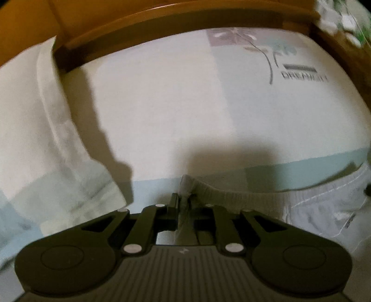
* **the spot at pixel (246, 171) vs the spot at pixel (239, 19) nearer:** The spot at pixel (246, 171).
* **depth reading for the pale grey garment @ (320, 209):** 14 centimeters.
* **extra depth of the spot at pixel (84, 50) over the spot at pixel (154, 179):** 15 centimeters.
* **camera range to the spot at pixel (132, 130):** 22 centimeters.
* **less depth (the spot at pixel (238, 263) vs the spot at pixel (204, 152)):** The spot at pixel (238, 263).
